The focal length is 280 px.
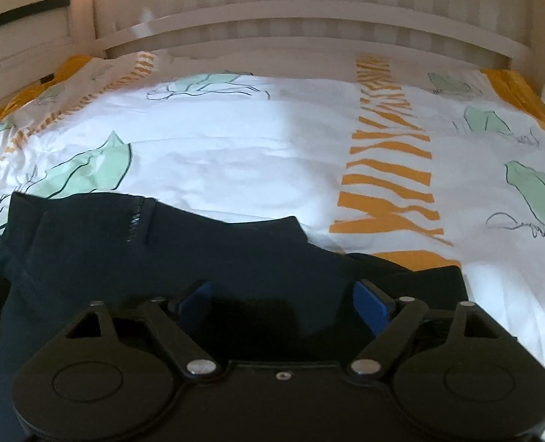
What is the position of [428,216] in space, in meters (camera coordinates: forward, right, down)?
(0.209, 0.131, -0.004)

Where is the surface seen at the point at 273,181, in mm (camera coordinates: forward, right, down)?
(263, 0, -37)

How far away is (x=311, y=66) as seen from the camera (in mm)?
628

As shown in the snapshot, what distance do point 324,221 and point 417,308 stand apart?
135 millimetres

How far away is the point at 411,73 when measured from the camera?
1.944 feet

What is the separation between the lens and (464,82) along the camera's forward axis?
545 mm

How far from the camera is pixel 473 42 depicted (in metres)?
0.570

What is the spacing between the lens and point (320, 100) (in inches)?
16.87

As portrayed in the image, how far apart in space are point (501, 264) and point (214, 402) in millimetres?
200

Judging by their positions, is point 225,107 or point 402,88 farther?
point 402,88

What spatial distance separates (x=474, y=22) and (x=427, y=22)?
0.182 meters

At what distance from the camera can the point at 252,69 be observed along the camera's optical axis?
2.096ft

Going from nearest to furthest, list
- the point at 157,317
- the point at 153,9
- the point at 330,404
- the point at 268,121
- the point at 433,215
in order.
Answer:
the point at 330,404 → the point at 157,317 → the point at 433,215 → the point at 268,121 → the point at 153,9

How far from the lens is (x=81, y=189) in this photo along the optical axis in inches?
11.58

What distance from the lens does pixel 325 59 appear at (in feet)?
2.182

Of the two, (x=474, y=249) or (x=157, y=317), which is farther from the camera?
(x=474, y=249)

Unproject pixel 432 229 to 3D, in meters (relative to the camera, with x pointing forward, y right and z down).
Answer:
(0.196, 0.127, 0.007)

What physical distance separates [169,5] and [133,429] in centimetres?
124.1

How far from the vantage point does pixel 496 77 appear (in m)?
0.525

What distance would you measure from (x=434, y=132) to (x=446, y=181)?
0.386 feet

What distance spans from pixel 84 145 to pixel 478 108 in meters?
0.767

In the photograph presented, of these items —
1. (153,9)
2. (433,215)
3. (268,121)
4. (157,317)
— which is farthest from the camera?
(153,9)

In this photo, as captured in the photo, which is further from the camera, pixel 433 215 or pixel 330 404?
pixel 433 215
